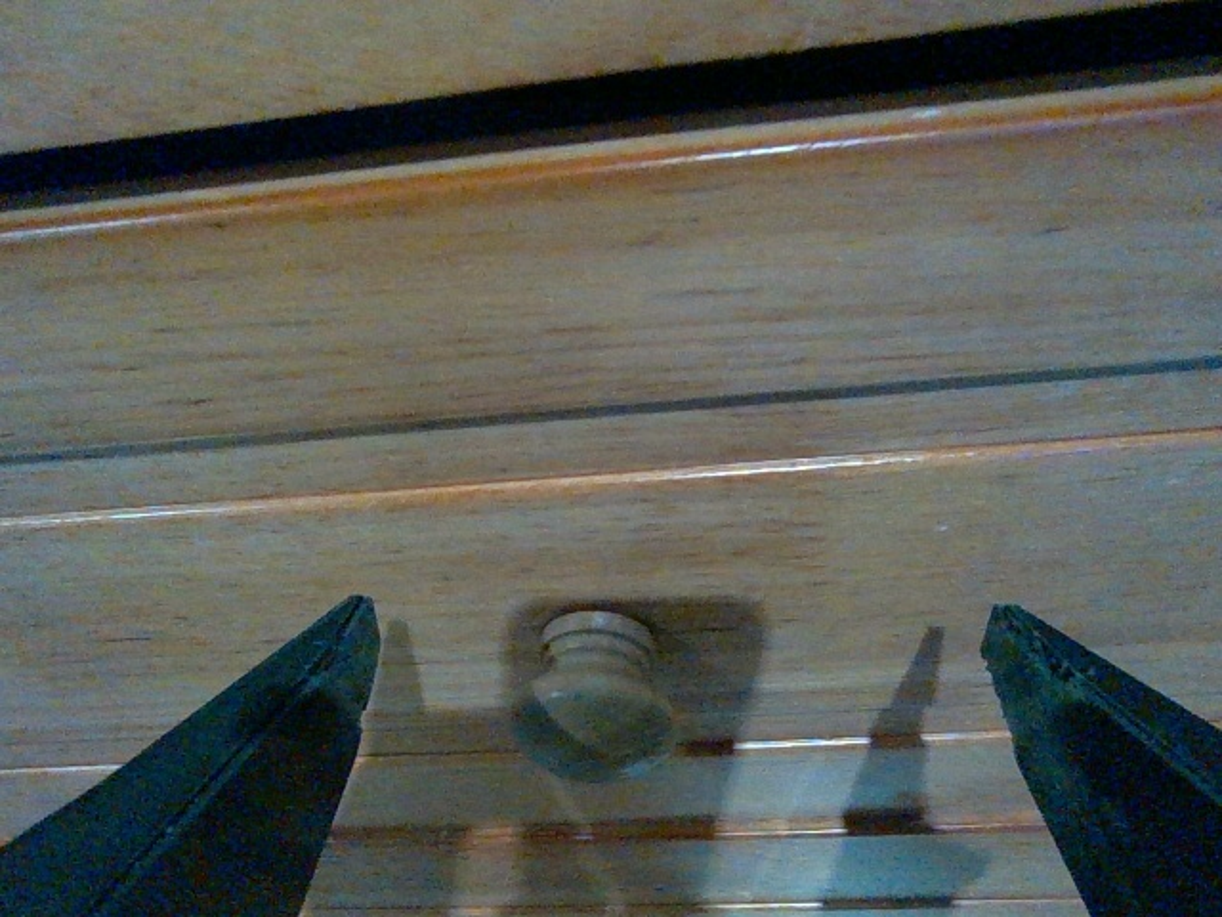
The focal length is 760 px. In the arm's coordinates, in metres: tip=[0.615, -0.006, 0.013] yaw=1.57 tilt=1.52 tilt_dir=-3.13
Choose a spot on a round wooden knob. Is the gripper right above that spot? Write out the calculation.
Round wooden knob: pixel (594, 692)
Where the gripper would land: (676, 629)
Offset right in the picture ≈ -0.012 m
Offset up in the picture ≈ -0.002 m
Picture right, in the arm's axes = (cos(yaw), sin(yaw)) = (cos(1.57), sin(1.57)) = (0.001, 1.000)
Picture up, in the arm's axes = (-sin(yaw), cos(yaw)) = (-1.000, 0.001)
Move = offset right · picture right + offset up · picture up = -0.012 · (0.001, 1.000) + (-0.002) · (-1.000, 0.001) = (0.002, -0.012) m
New position = tip + move = (0.615, -0.006) + (0.002, -0.012) = (0.617, -0.018) m
Length of the move = √(0.002² + (-0.012)²) = 0.012 m
Lined up (within 0.02 m)? 0.012 < 0.02, so yes
